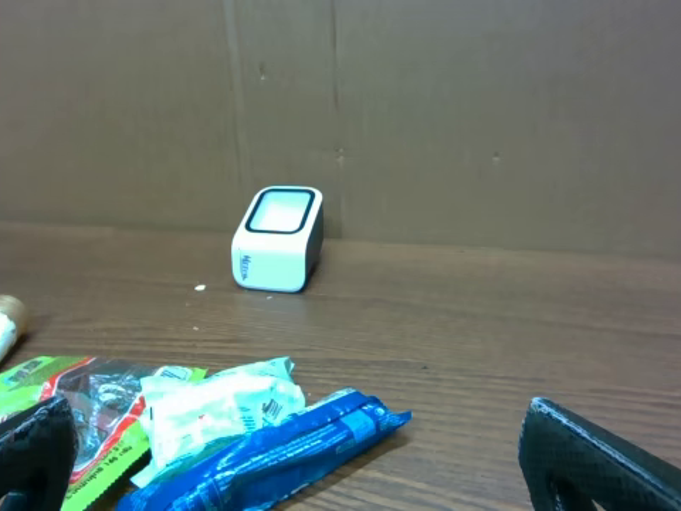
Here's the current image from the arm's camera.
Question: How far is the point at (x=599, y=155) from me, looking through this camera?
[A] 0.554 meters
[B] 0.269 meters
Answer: A

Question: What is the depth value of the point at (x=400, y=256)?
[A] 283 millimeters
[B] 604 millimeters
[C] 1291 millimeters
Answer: B

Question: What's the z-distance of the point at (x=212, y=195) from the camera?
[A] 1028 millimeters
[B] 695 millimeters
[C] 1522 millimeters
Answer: B

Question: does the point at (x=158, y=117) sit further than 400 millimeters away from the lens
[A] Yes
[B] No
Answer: A

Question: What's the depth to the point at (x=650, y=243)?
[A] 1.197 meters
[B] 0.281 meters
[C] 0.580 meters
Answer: C

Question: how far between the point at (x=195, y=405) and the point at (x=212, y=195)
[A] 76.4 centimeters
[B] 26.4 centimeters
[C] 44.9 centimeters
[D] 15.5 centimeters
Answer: C

